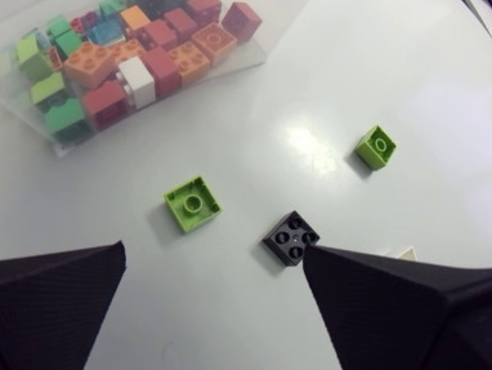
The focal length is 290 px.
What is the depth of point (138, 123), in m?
0.247
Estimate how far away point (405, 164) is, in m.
0.274
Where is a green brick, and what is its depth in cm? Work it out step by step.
Position in the image: (192, 204)
Opposite edges: (172, 215), (211, 193)
Size in pixels = sqrt((211 - 172)^2 + (215 - 193)^2) = 45 px
True size ≈ 3.3 cm
Distance from the camera = focal length * true size / size in pixels = 290 * 3.3 / 45 = 21.3 cm
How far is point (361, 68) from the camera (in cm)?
30.7
